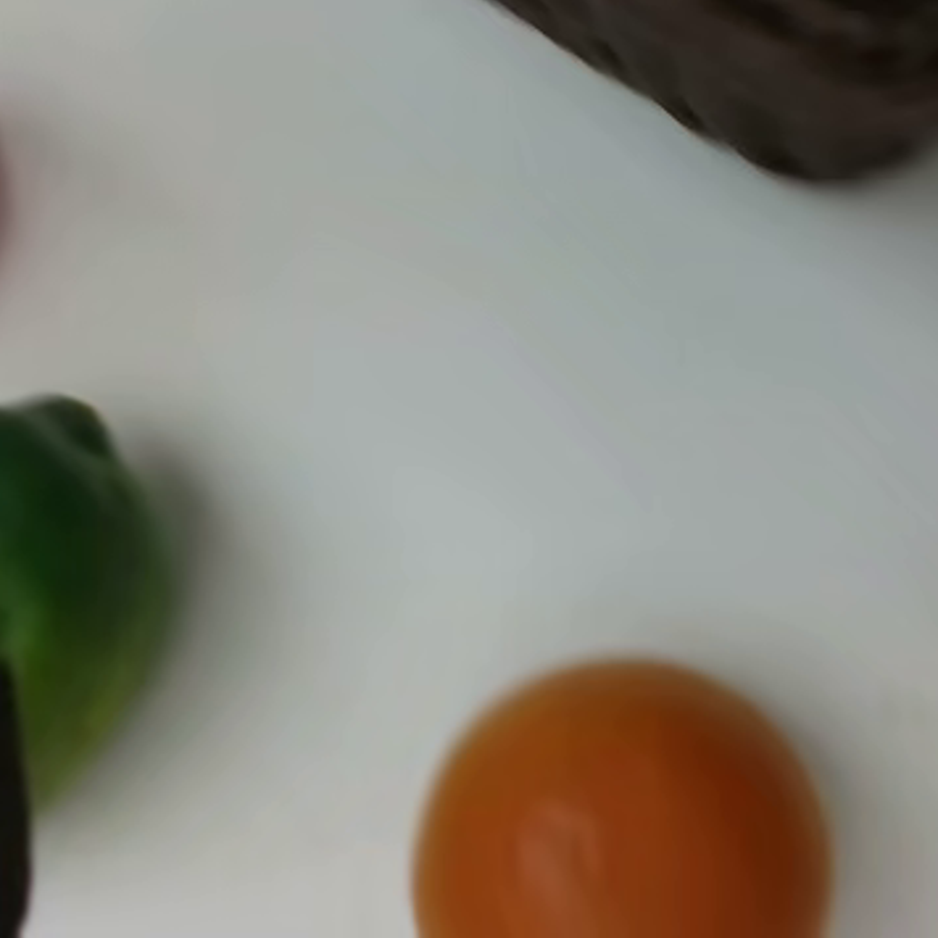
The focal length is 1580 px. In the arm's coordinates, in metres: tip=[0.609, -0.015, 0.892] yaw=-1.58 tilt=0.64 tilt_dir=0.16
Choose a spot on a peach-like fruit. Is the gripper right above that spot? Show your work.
Peach-like fruit: at (623, 804)
Going straight down, the gripper lands at: (616, 710)
Offset right in the picture ≈ 0.001 m
Offset up in the picture ≈ -0.014 m
Picture right, in the arm's axes = (cos(yaw), sin(yaw)) = (cos(-1.58), sin(-1.58)) = (-0.009, -1.000)
Picture up, in the arm's axes = (-sin(yaw), cos(yaw)) = (1.000, -0.009)
Move = offset right · picture right + offset up · picture up = 0.001 · (-0.009, -1.000) + (-0.014) · (1.000, -0.009) = (-0.014, -0.001) m
Goal = tip + move = (0.609, -0.015) + (-0.014, -0.001) = (0.595, -0.016) m
Length of the move = √((-0.014)² + (-0.001)²) = 0.014 m
Lined up (within 0.02 m)? 0.014 < 0.02, so yes
